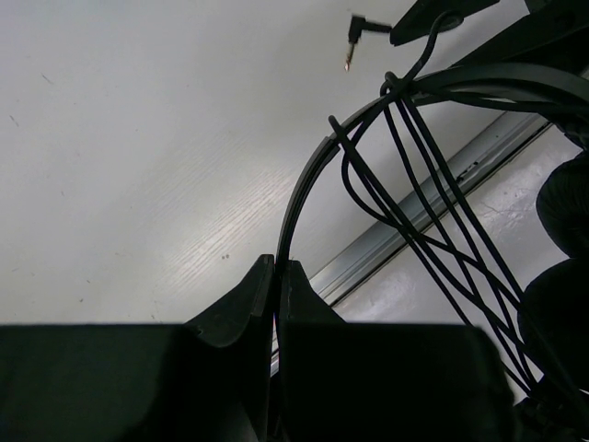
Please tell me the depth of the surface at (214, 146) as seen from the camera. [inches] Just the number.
16.2
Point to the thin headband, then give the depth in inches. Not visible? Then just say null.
(308, 180), 4.8 inches
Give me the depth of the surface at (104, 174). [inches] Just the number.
16.6
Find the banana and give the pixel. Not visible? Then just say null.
null
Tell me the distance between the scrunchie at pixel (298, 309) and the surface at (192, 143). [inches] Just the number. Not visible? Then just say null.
null
